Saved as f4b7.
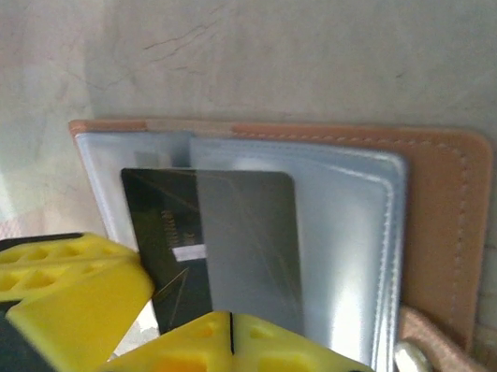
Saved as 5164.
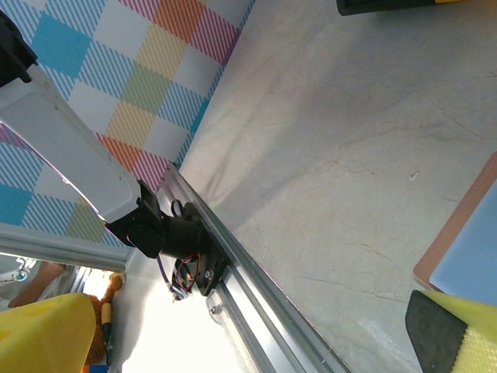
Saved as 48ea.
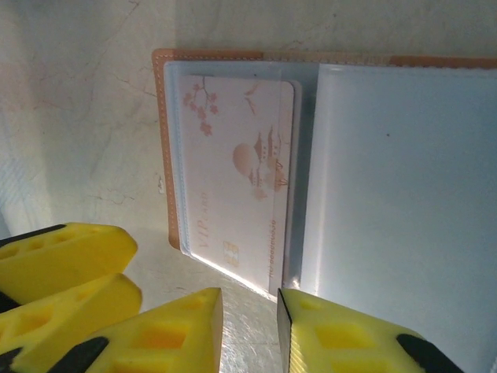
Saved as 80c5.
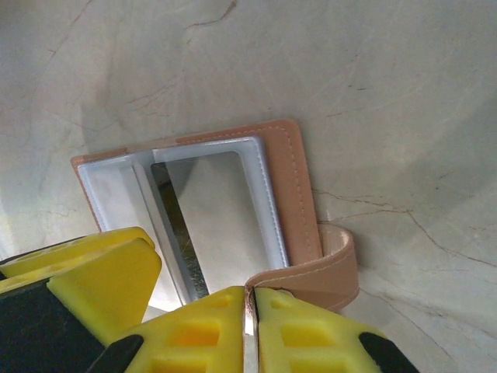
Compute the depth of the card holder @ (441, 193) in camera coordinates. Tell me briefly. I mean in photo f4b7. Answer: The card holder @ (441, 193) sits 7.0 cm from the camera.
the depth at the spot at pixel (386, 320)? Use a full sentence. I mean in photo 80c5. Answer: By my estimate, the spot at pixel (386, 320) is 11.4 cm from the camera.
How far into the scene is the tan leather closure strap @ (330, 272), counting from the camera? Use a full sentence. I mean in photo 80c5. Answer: The distance from the camera to the tan leather closure strap @ (330, 272) is 9.5 cm.
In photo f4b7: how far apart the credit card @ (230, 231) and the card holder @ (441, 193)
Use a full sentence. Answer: A string stretched from the credit card @ (230, 231) to the card holder @ (441, 193) would measure 5.4 cm.
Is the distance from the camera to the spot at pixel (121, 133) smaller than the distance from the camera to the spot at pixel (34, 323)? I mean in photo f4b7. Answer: No
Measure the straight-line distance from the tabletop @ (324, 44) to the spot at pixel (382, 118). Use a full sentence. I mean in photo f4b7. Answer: A string stretched from the tabletop @ (324, 44) to the spot at pixel (382, 118) would measure 1.9 cm.
